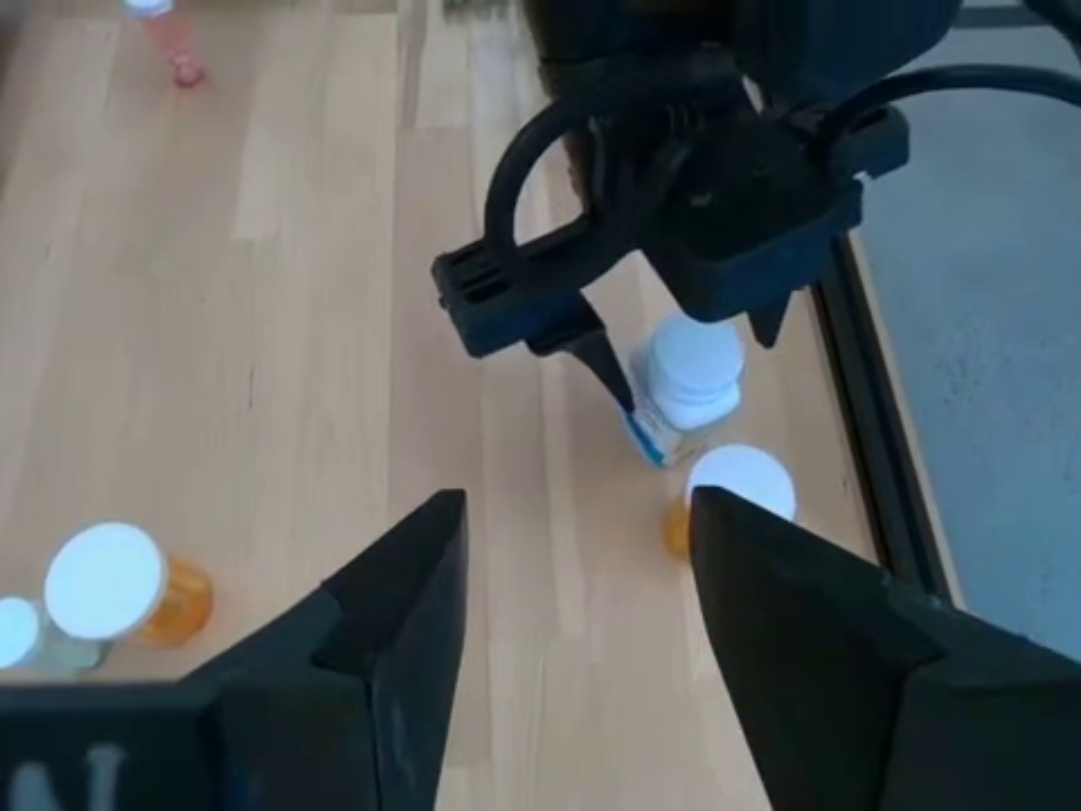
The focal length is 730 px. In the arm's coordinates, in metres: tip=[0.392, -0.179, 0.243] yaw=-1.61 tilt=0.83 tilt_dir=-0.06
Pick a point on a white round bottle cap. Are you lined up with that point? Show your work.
White round bottle cap: pixel (5, 631)
Spot straight below the gripper: (525, 689)
Error right in the image ≈ -0.205 m
Error up in the image ≈ 0.013 m
Image right, in the arm's axes = (cos(yaw), sin(yaw)) = (cos(-1.61), sin(-1.61)) = (-0.039, -0.999)
Image up, in the arm's axes = (-sin(yaw), cos(yaw)) = (0.999, -0.039)
Move = error right · image right + error up · image up = -0.205 · (-0.039, -0.999) + 0.013 · (0.999, -0.039) = (0.021, 0.204) m
Target = tip + move = (0.392, -0.179) + (0.021, 0.204) = (0.413, 0.025) m
Length of the move = √(0.021² + 0.204²) = 0.205 m
Lined up (within 0.02 m)? 0.205 ≥ 0.02, so no
